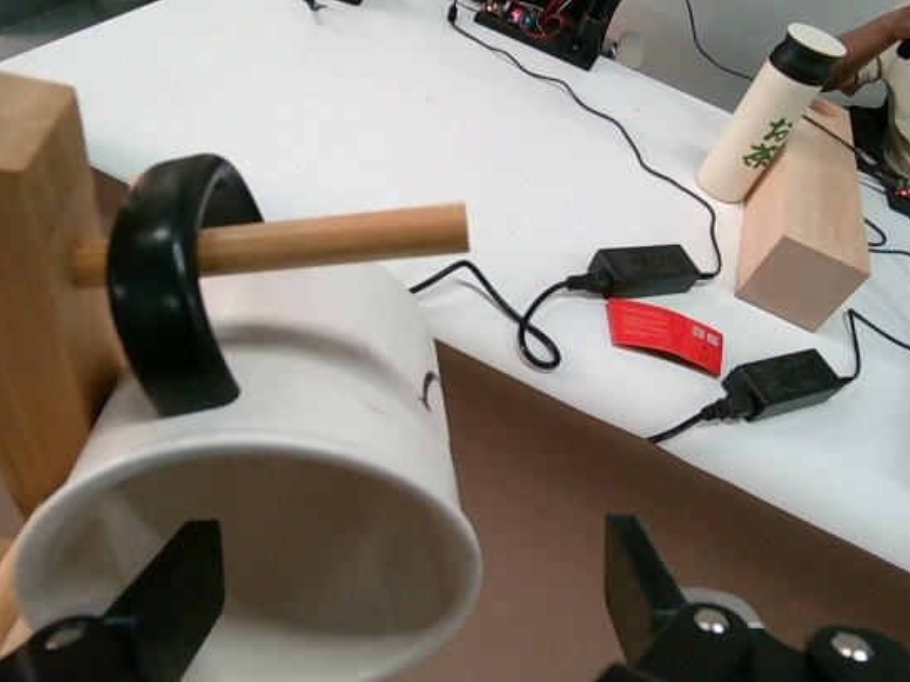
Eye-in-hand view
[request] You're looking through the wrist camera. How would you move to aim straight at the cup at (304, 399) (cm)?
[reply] left 2.0 cm, up 4.3 cm
